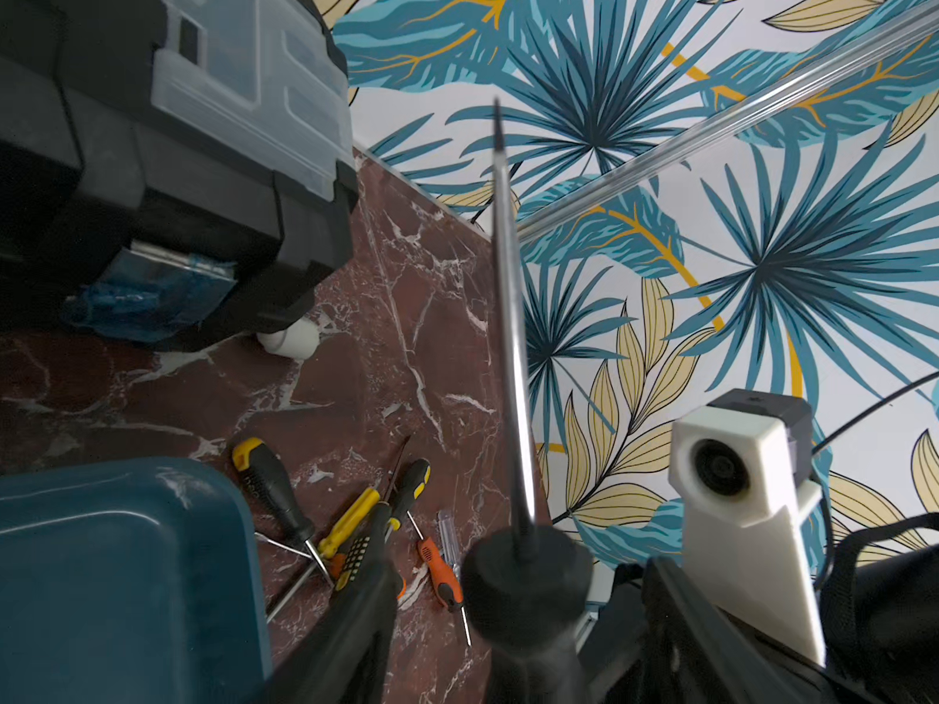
[request] Does aligning the hand with the screwdriver @ <259, 467> involve moving right? (yes/no)
[reply] no
[request] Tell me the along-axis distance from the gripper's tips to the screwdriver @ <259, 467>. In cm, please.
[reply] 16.7 centimeters
